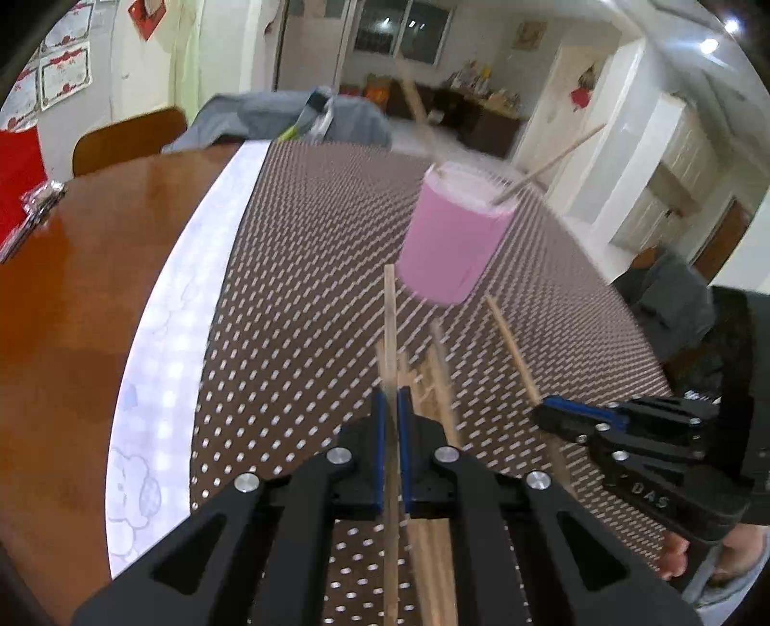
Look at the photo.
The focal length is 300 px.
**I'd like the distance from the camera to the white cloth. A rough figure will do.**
22 centimetres

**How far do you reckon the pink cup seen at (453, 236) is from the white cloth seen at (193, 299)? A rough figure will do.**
23 centimetres

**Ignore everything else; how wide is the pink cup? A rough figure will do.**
8 centimetres

